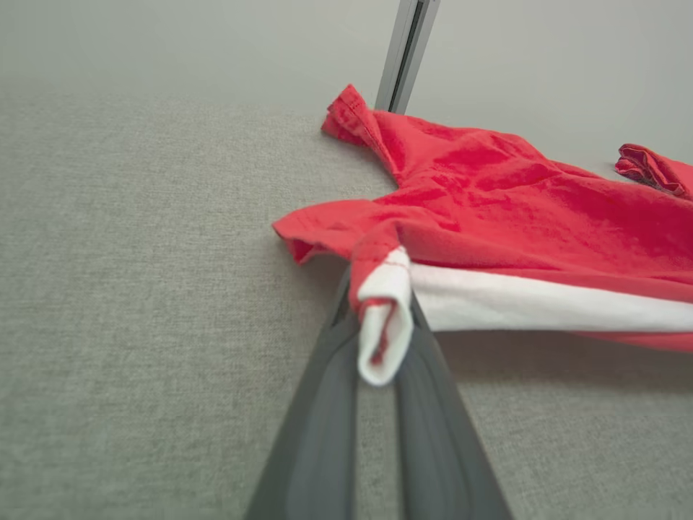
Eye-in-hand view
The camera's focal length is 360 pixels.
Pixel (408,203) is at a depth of 8.9 inches.
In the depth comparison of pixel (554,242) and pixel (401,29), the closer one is pixel (554,242).
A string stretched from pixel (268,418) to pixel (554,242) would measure 7.8 inches.
